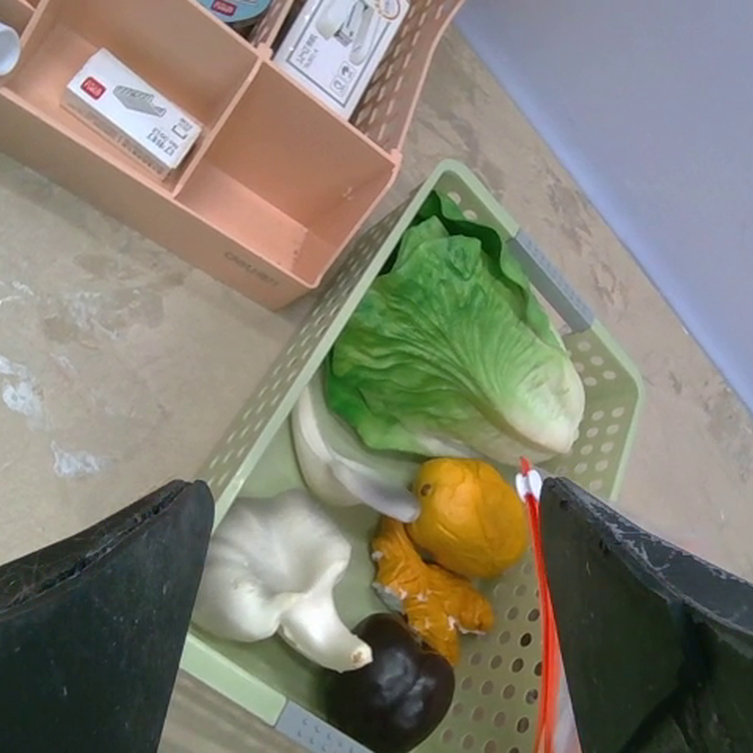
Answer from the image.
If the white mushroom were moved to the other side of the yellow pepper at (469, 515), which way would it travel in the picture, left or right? right
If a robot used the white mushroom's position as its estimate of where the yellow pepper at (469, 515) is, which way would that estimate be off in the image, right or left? left
